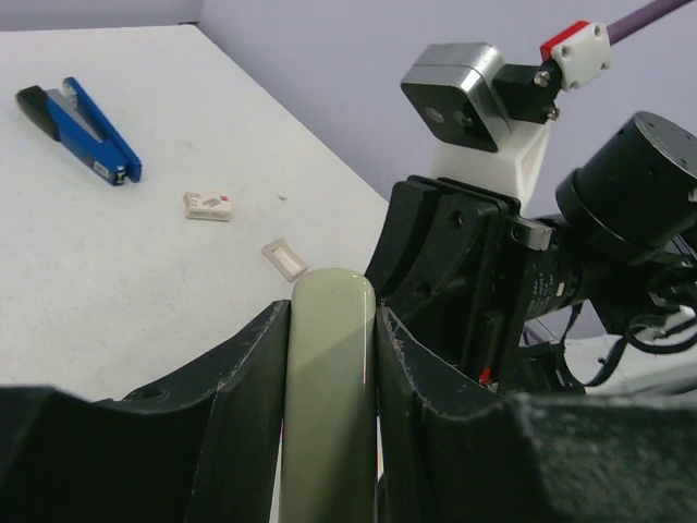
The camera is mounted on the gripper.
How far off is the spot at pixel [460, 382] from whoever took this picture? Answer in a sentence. The depth of the spot at pixel [460, 382] is 8cm.
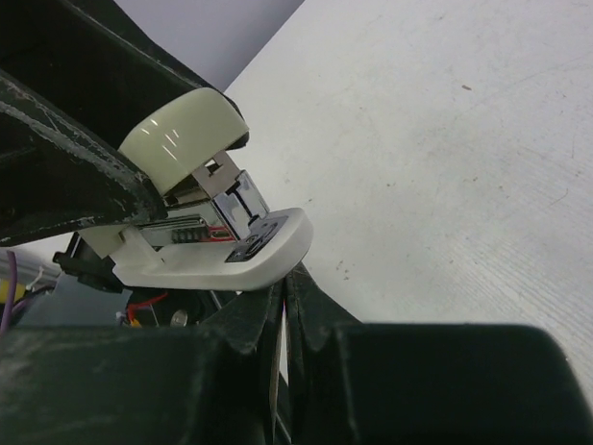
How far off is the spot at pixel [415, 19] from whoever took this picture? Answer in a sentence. The depth of the spot at pixel [415, 19] is 48cm.
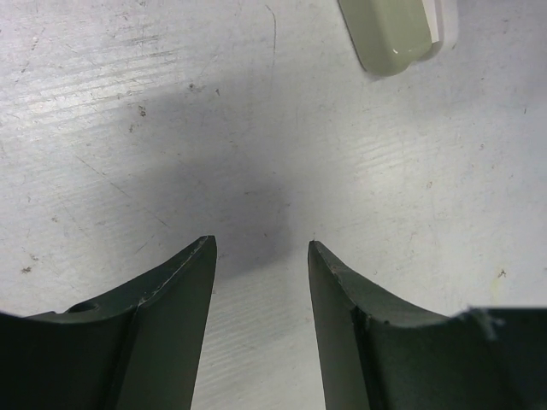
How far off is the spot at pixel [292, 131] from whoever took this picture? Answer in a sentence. The depth of the spot at pixel [292, 131] is 17cm.
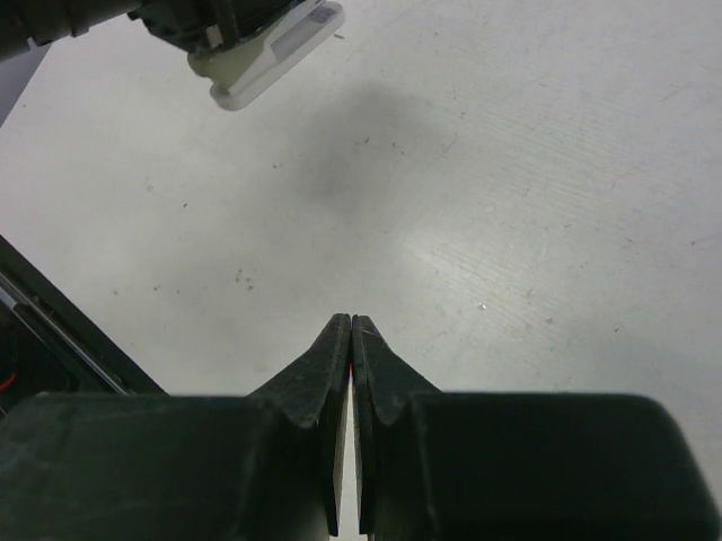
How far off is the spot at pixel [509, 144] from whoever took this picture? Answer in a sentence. The depth of the spot at pixel [509, 144] is 32cm.
